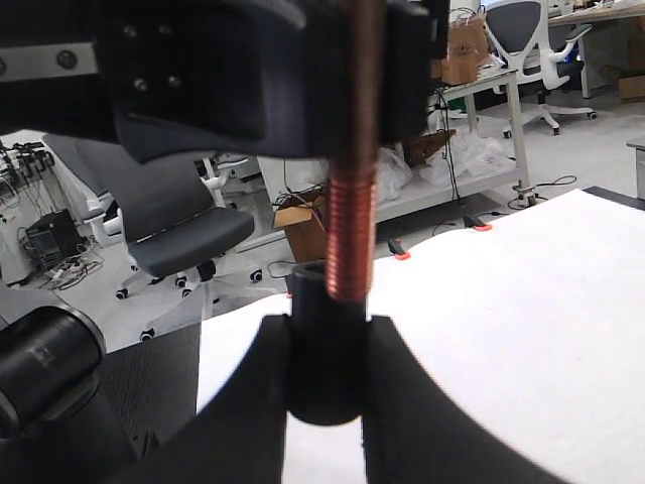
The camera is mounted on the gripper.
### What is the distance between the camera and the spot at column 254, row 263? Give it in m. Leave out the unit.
2.68

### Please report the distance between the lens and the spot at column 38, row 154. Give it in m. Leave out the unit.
3.98

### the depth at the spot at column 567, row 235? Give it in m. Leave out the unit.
0.63

